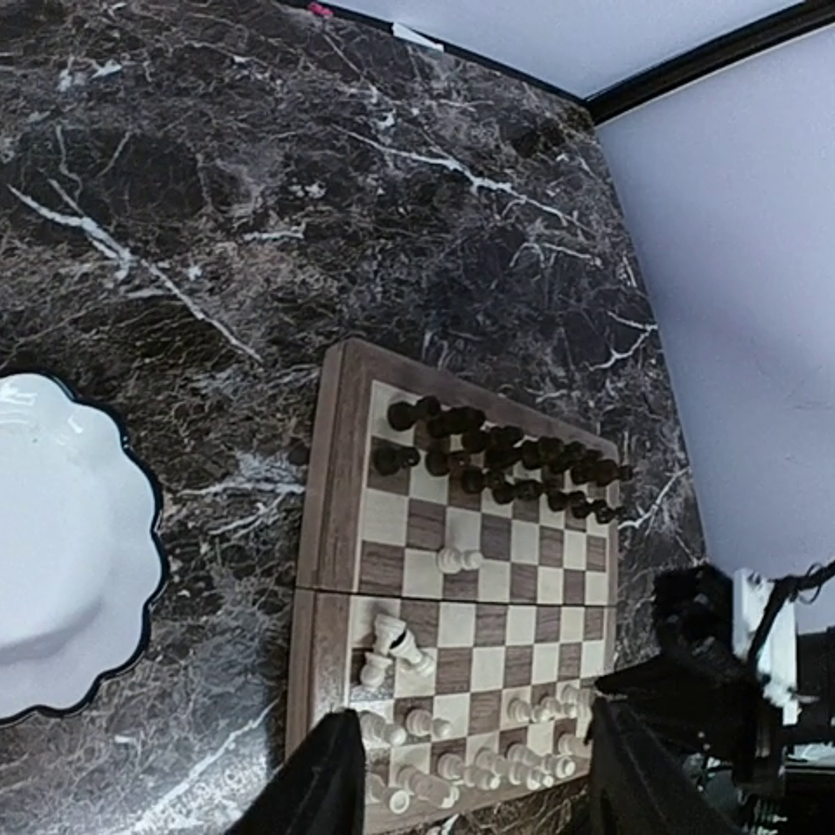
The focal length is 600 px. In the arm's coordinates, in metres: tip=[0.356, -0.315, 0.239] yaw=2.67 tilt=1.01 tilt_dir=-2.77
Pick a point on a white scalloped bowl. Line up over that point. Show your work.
White scalloped bowl: pixel (44, 564)
Where the gripper would land: (133, 626)
Error right in the picture: about -0.047 m
Error up in the picture: about 0.026 m
Picture right, in the arm's axes = (cos(yaw), sin(yaw)) = (cos(2.67), sin(2.67)) = (-0.891, 0.454)
Picture up, in the arm's axes = (-sin(yaw), cos(yaw)) = (-0.454, -0.891)
Move = error right * picture right + error up * picture up = -0.047 * (-0.891, 0.454) + 0.026 * (-0.454, -0.891) = (0.030, -0.045) m
Target = tip + move = (0.356, -0.315) + (0.030, -0.045) = (0.386, -0.360) m
Length of the move = sqrt(0.030^2 + (-0.045)^2) = 0.054 m
Lined up already (within 0.02 m)? 0.054 >= 0.02, so no
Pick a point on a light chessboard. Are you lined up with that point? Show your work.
Light chessboard: pixel (519, 627)
Where the gripper would land: (133, 626)
Error right in the picture: about 0.248 m
Error up in the picture: about -0.006 m
Picture right, in the arm's axes = (cos(yaw), sin(yaw)) = (cos(2.67), sin(2.67)) = (-0.891, 0.454)
Picture up, in the arm's axes = (-sin(yaw), cos(yaw)) = (-0.454, -0.891)
Move = error right * picture right + error up * picture up = 0.248 * (-0.891, 0.454) + (-0.006) * (-0.454, -0.891) = (-0.218, 0.118) m
Target = tip + move = (0.356, -0.315) + (-0.218, 0.118) = (0.138, -0.197) m
Length of the move = sqrt((-0.218)^2 + 0.118^2) = 0.248 m
Lined up (within 0.02 m)? 0.248 >= 0.02, so no
